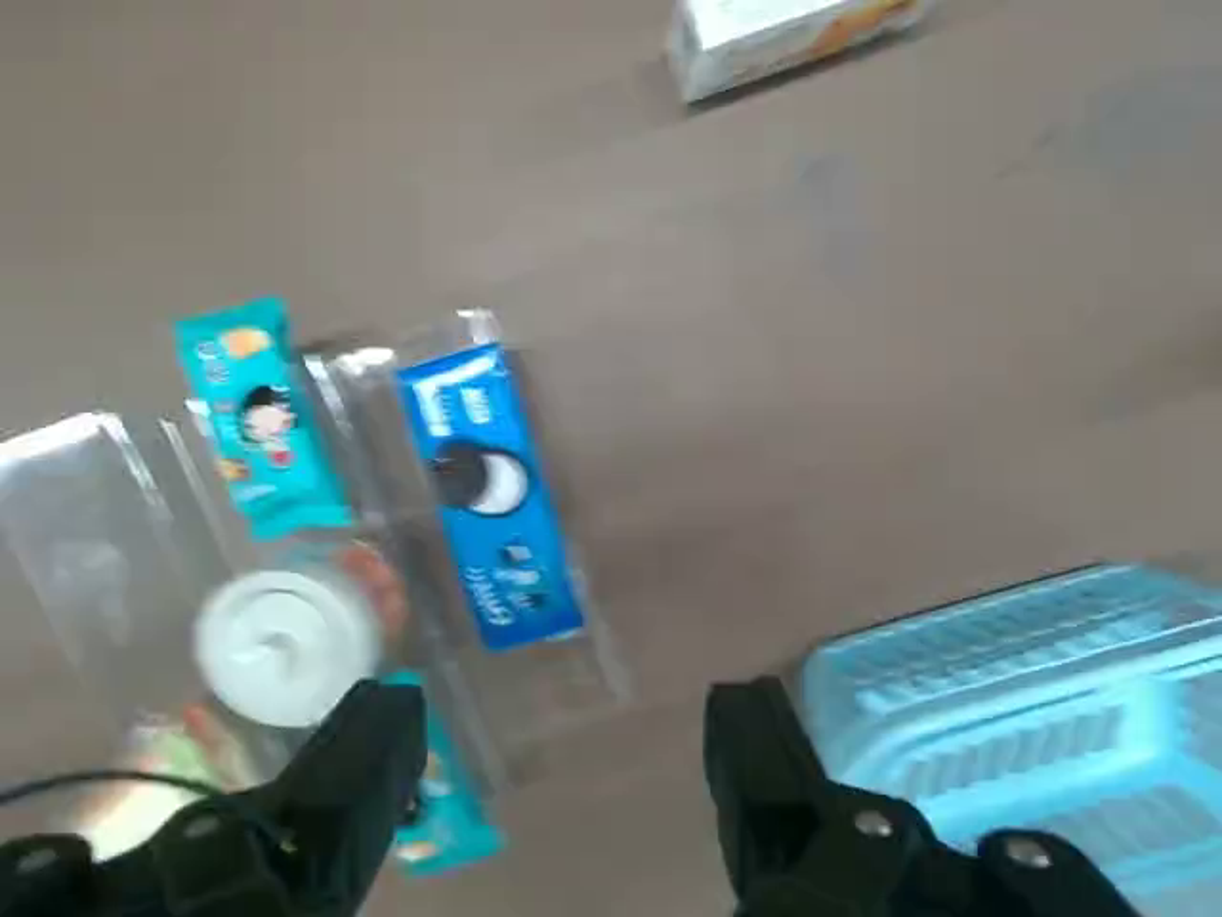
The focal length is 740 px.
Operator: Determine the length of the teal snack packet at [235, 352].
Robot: 11.8 centimetres
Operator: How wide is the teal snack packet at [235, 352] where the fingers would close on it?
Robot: 5.1 centimetres
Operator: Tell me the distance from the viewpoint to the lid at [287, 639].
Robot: 33.8 centimetres
